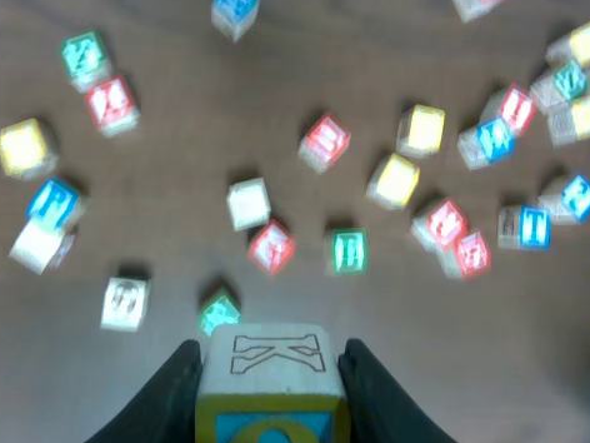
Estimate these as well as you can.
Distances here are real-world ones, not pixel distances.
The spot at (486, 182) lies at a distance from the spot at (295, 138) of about 19.5cm.
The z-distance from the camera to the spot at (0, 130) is 33.5cm.
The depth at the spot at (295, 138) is 38.2cm.
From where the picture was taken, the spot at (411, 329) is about 39.4cm away.
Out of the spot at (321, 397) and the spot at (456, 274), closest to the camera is the spot at (321, 397).
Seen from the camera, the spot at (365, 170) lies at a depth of 39.2cm.
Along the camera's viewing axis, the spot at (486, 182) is 41.4cm out.
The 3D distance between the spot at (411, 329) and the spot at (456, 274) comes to 6.9cm.
